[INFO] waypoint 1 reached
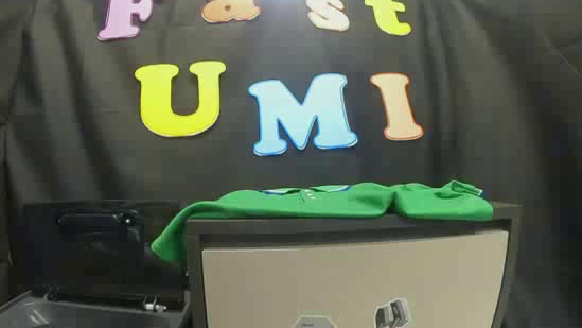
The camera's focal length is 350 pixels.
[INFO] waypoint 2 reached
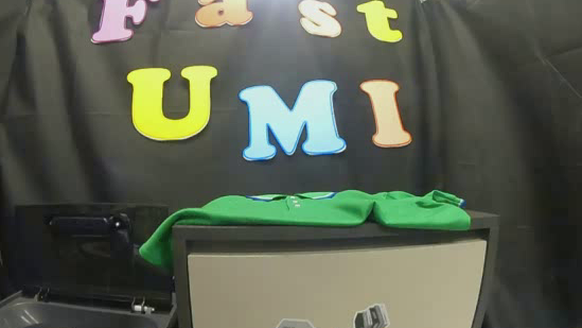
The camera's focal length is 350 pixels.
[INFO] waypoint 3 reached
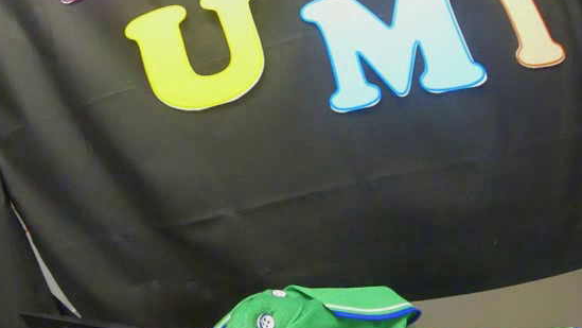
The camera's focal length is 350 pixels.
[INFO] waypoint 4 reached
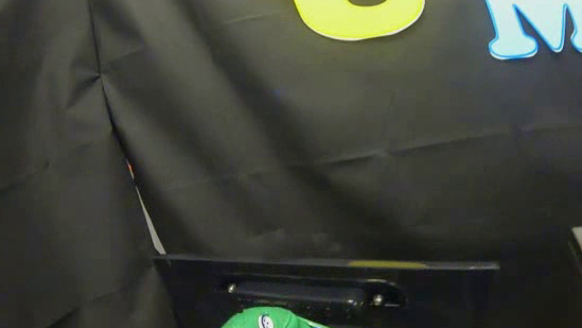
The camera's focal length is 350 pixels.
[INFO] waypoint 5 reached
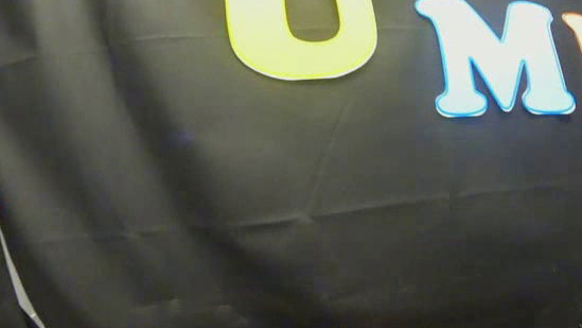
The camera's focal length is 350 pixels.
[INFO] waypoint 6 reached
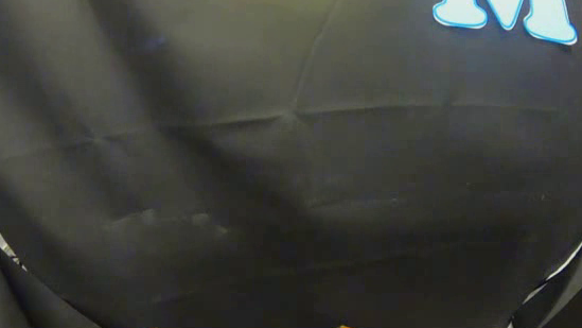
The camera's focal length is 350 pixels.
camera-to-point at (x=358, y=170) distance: 0.63 m
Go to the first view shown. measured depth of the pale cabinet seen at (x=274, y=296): 0.33 m
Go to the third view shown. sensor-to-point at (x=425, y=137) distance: 0.74 m
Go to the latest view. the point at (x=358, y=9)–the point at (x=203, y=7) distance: 0.26 m
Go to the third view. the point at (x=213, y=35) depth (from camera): 0.76 m
